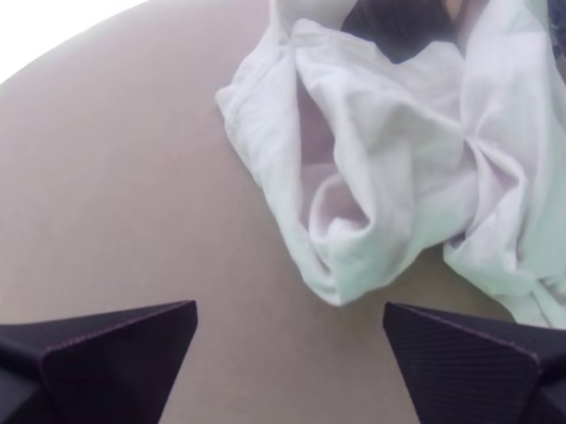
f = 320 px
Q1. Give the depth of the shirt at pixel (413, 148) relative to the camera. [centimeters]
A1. ~12.6 centimetres

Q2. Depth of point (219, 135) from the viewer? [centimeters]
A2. ~19.7 centimetres

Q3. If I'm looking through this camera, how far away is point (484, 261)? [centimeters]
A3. ~12.9 centimetres

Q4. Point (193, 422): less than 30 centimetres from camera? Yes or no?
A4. yes

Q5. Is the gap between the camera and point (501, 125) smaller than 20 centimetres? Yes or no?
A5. yes

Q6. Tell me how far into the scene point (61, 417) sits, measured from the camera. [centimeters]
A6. ~3.8 centimetres

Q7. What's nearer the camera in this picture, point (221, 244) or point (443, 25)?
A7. point (221, 244)

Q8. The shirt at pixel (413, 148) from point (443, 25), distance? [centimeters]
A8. ~17.6 centimetres

